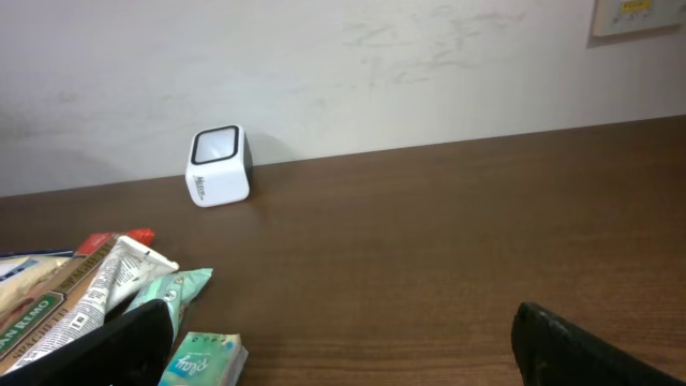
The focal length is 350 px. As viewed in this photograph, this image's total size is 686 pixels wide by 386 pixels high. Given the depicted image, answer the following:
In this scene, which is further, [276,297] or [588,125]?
[588,125]

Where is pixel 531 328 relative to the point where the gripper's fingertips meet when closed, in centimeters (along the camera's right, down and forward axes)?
(4.8, -0.1, -0.9)

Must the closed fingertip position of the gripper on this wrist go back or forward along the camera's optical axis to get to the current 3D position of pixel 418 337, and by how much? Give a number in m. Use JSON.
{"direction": "forward", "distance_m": 0.189}

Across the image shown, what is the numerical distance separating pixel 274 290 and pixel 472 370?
19.8 cm

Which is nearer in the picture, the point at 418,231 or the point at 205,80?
the point at 418,231

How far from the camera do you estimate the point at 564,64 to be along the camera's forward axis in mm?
545

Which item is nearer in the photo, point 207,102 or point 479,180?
point 479,180

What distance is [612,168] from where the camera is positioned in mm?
456

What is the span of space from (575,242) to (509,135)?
29.7 cm

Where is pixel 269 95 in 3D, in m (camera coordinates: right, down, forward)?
(-0.121, -0.165, 0.599)

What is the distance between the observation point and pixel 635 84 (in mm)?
550

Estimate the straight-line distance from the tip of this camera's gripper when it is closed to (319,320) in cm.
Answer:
23.7

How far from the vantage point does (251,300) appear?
0.353 metres

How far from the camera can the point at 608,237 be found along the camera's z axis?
0.347 metres

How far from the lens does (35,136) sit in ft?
2.187

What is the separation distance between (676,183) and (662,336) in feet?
0.821

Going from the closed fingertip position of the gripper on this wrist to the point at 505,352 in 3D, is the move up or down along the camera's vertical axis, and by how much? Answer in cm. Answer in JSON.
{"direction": "down", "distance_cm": 8.6}

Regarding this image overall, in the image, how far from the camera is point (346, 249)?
1.311 feet

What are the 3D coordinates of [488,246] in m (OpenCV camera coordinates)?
(0.156, 0.057, 0.366)

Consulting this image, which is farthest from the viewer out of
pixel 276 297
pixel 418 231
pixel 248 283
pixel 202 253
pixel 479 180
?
pixel 479 180

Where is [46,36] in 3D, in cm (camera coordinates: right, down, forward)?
(-49.1, -25.9, 57.7)

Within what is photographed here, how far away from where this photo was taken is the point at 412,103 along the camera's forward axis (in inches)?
23.23

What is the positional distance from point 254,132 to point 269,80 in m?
0.099

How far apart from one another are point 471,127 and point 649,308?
1.271 feet

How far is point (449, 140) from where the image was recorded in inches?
24.27

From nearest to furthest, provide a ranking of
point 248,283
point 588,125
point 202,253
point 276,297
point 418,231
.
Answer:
point 276,297, point 248,283, point 418,231, point 202,253, point 588,125

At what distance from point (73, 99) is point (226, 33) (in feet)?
1.053
